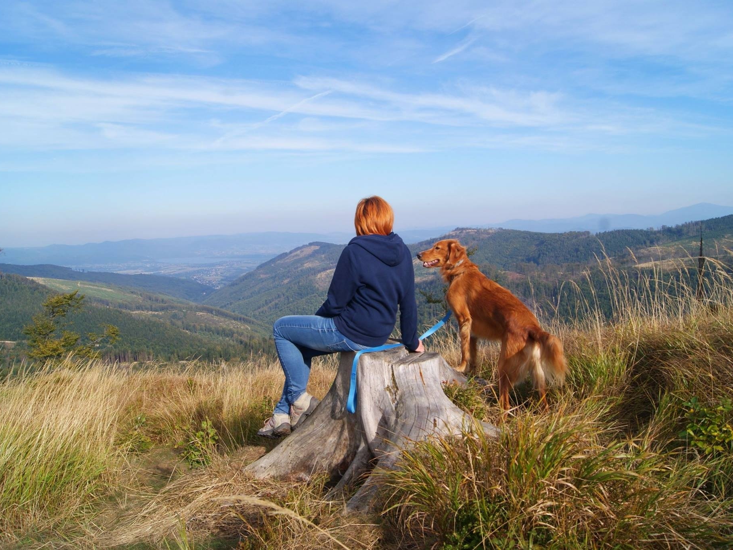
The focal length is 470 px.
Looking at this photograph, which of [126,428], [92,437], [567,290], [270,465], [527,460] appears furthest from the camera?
[567,290]

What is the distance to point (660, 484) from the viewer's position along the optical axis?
2505 mm

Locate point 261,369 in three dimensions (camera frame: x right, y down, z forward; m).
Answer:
(-1.99, 1.80, 9.01)

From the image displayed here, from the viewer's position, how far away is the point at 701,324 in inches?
198

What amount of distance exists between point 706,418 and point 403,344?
2362mm

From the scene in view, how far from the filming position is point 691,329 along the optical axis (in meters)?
4.95

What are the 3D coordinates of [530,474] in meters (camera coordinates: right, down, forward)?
(0.82, 0.99, 2.35)

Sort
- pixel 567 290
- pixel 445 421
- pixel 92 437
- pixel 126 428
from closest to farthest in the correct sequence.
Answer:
pixel 445 421, pixel 92 437, pixel 126 428, pixel 567 290

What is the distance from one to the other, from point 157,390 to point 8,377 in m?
2.25

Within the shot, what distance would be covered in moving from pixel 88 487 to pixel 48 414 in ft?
3.04

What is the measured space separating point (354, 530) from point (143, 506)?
199 centimetres

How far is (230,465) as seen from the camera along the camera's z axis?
4.01 meters

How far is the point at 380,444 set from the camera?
11.5 feet

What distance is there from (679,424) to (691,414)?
0.73 feet

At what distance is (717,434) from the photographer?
3.22 metres

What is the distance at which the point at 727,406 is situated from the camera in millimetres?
3405

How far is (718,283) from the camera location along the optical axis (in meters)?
6.26

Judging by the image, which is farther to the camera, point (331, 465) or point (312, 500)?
point (331, 465)

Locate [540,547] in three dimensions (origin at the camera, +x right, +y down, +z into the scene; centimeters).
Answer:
(80, 126, 218)

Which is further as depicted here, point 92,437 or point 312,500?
point 92,437

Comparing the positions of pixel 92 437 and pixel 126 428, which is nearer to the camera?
pixel 92 437

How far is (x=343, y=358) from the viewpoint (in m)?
4.12

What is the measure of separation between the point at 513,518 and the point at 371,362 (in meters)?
1.63
